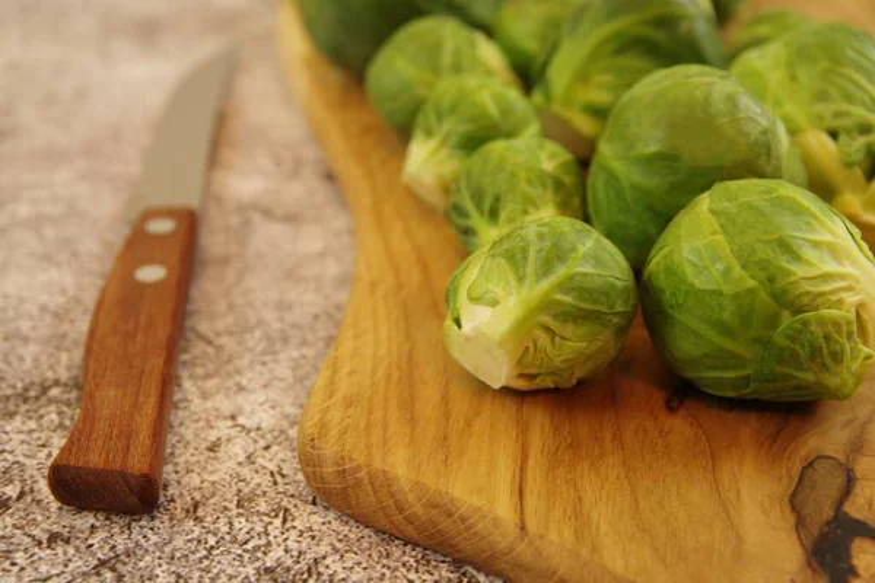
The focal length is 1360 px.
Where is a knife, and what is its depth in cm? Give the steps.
Position in the image: (145, 314)
Edge pixels: (96, 506), (219, 51)
Apparent size = sqrt((219 - 96)**2 + (506 - 51)**2) = 471 px
Physical size ~ 9.4 cm
Distance from the camera = focal length * physical size / apparent size = 1360 * 9.4 / 471 = 27.1 cm
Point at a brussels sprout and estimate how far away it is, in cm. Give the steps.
Position in the image: (680, 152)
Edge pixels: (589, 207), (759, 102)
Apparent size = sqrt((759 - 589)**2 + (207 - 102)**2) = 200 px
Physical size ~ 3.9 cm
Distance from the camera = focal length * physical size / apparent size = 1360 * 3.9 / 200 = 26.5 cm
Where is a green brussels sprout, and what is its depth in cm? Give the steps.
Position in the image: (763, 293)
Edge pixels: (658, 241), (874, 354)
Apparent size = sqrt((874 - 658)**2 + (354 - 241)**2) = 244 px
Physical size ~ 4.4 cm
Distance from the camera = focal length * physical size / apparent size = 1360 * 4.4 / 244 = 24.5 cm
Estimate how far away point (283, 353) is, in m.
0.29
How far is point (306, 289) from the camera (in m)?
0.31
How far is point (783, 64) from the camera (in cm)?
28.9
